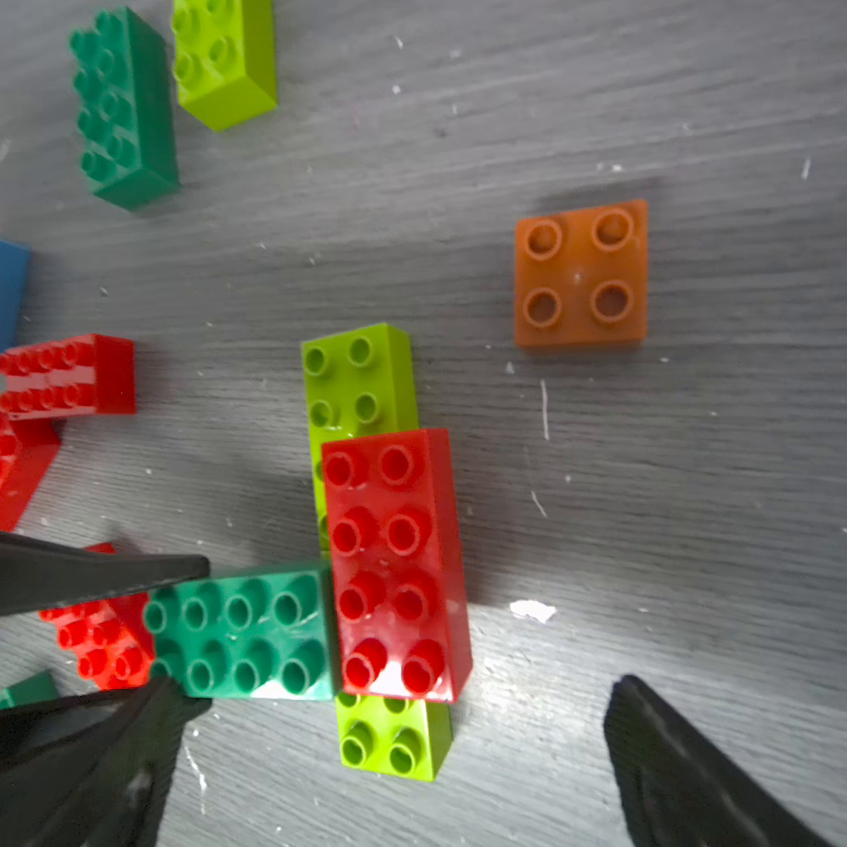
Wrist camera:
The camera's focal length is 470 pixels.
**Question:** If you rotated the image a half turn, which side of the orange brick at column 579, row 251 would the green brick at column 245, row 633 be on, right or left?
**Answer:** right

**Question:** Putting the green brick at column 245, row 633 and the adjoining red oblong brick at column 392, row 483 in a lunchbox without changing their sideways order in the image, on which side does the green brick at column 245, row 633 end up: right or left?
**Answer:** left

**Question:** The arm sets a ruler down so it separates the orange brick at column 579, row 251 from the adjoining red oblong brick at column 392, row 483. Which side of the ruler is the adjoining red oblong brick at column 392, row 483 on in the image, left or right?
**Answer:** left

